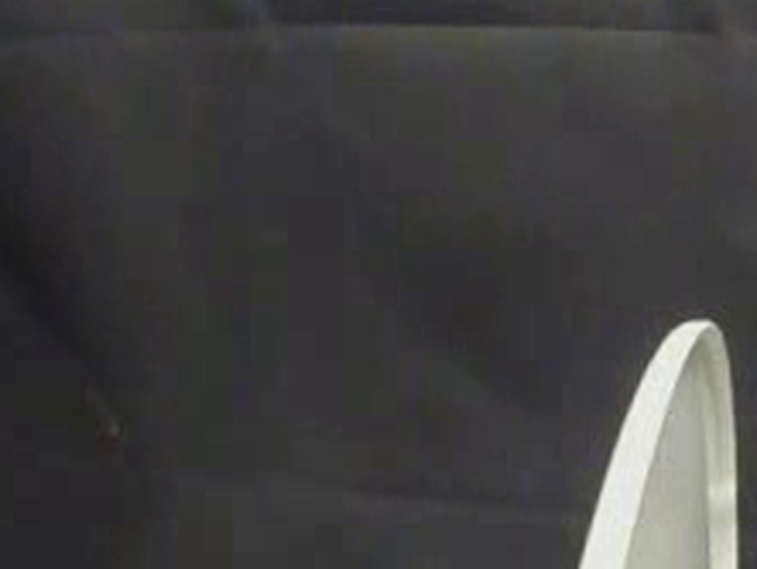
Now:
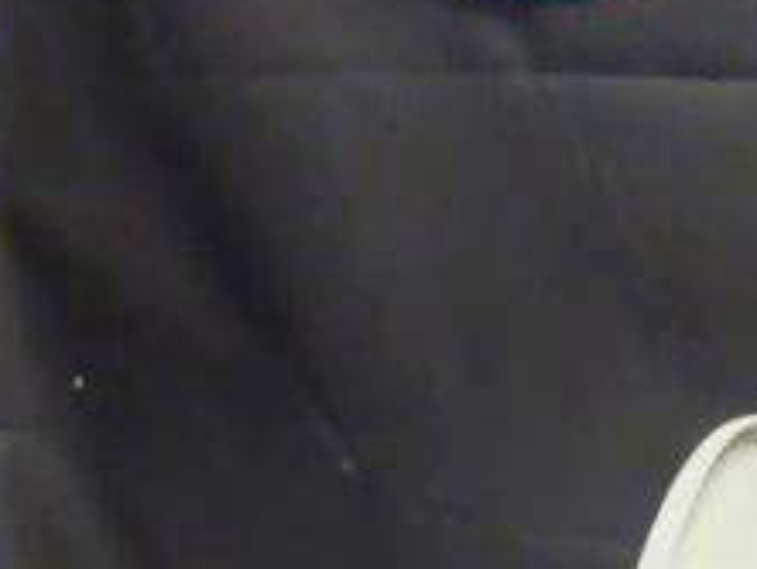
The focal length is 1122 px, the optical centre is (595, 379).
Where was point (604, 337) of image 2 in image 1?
[355, 291]
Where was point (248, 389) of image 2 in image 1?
[17, 358]
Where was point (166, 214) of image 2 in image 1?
out of view
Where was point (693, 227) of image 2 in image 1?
[439, 177]
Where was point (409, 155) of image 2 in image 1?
[161, 115]
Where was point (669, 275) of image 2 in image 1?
[417, 226]
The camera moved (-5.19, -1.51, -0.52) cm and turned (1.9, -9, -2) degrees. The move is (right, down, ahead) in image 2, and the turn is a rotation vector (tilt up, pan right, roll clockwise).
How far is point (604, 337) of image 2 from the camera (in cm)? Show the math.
In image 1: (355, 291)
Lens distortion: too large to triangulate
Estimated depth ≈ 83.2 cm
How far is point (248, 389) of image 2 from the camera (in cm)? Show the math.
In image 1: (17, 358)
Lens distortion: too large to triangulate
Estimated depth ≈ 97.1 cm
